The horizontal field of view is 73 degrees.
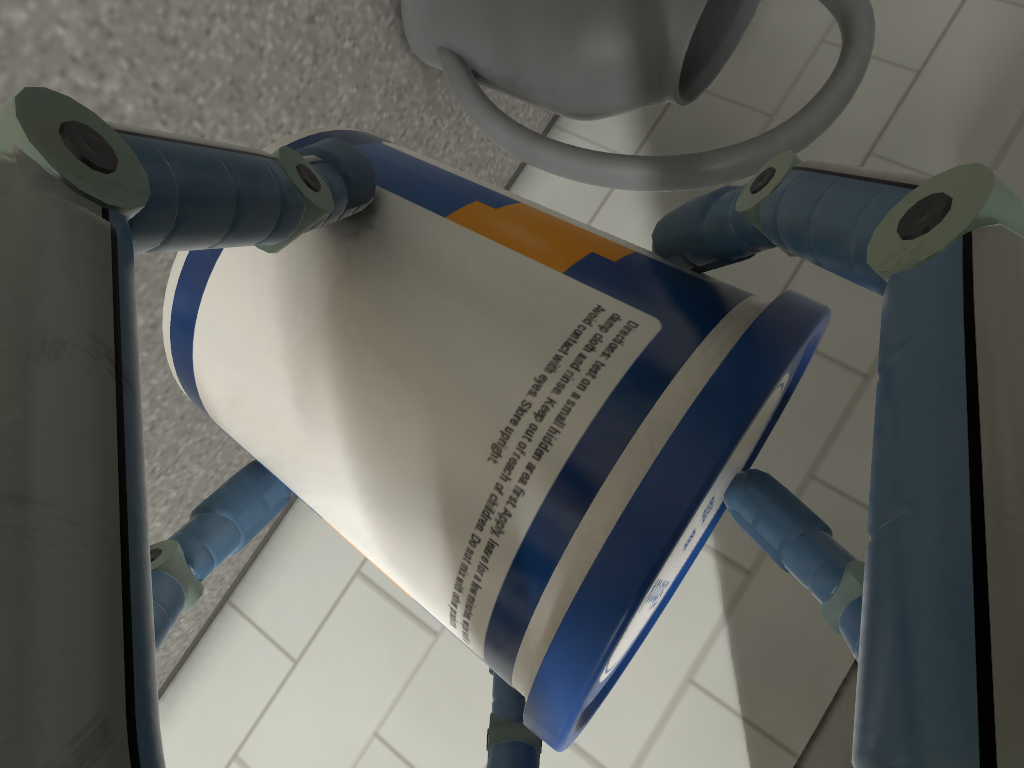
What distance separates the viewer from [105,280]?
0.191ft

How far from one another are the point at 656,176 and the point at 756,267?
10.63 inches

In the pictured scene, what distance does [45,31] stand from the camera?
12.75 inches

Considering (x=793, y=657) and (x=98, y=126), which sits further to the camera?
(x=793, y=657)

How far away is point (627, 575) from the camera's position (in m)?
0.106

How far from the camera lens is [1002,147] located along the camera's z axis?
63.3 cm

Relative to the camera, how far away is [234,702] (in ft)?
2.169

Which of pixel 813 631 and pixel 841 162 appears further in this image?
pixel 841 162

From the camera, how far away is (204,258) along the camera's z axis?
155 millimetres

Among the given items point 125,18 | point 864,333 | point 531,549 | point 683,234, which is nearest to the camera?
point 531,549

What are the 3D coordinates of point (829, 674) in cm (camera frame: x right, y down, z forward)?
(25.2, 23.1, 55.1)

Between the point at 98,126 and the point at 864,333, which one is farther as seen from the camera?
the point at 864,333

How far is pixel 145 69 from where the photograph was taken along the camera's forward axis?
37.0 centimetres

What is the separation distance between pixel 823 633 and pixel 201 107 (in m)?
0.586

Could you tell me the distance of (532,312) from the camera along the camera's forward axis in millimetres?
128

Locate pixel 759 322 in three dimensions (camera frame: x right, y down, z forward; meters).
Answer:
(0.043, -0.011, 0.120)

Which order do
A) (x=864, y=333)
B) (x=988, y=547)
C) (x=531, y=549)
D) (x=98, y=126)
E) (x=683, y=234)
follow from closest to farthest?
(x=988, y=547), (x=98, y=126), (x=531, y=549), (x=683, y=234), (x=864, y=333)

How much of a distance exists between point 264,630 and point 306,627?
0.148 ft

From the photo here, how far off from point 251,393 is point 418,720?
552mm

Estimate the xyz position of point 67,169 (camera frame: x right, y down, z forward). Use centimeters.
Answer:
(-4.0, -1.9, 6.3)

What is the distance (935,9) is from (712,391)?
30.96 inches

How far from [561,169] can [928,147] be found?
417 mm

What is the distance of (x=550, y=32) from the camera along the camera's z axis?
0.437 metres
